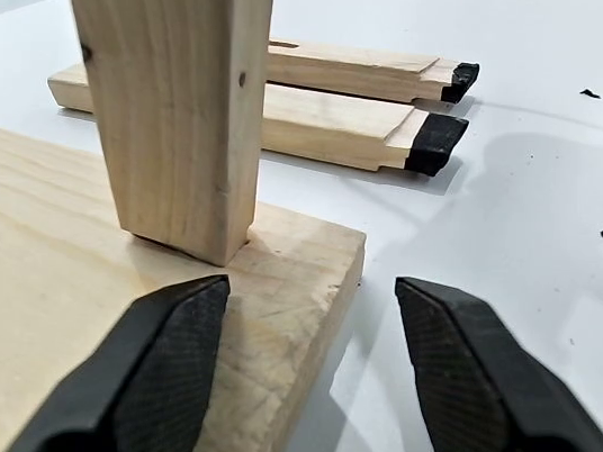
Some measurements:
What's the camera's distance to the point at (413, 247) (cm)? A rough figure will do. Leave out the unit. 14
Please tell me the depth of the point at (459, 193) as seen from the camera. I need it in cm. A rough figure will do. Leave out the unit. 17
Checking: how far is the point at (413, 247) from the point at (281, 341) (cm)? A rough figure will do. Leave out the unit. 8
Tell me the distance from the viewpoint to the point at (281, 341). I need it in cm. A rough figure will do. Leave out the unit. 9
Need depth of the point at (195, 18) from the camera. I need it in cm. A rough figure will do. Leave out the unit. 8
